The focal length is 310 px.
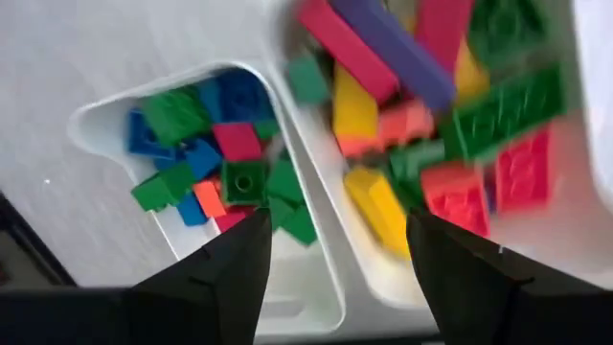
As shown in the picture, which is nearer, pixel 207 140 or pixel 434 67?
pixel 434 67

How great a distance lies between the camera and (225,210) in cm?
25.3

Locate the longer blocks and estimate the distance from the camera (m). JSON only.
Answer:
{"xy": [384, 48], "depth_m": 0.148}

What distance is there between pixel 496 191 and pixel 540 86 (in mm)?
77

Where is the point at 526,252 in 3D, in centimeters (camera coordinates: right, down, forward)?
(13.6, 4.9, 19.1)

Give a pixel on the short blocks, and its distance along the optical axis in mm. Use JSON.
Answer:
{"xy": [238, 141], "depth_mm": 226}

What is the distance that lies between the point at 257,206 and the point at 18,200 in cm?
30.4

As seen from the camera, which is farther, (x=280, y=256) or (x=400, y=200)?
(x=280, y=256)

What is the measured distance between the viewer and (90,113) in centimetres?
19.3

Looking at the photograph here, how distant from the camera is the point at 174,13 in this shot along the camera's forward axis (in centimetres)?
23.1

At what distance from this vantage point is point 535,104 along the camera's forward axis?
0.542ft

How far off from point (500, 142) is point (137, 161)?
0.803 ft

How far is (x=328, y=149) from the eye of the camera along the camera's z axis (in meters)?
0.192

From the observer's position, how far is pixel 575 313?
45mm

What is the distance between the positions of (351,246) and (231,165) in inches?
4.33

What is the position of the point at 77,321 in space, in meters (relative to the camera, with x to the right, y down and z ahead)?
(-0.027, 0.018, 0.036)

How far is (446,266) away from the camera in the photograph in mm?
79

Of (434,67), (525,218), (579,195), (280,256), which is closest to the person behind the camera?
(434,67)

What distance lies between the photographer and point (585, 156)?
0.541 ft
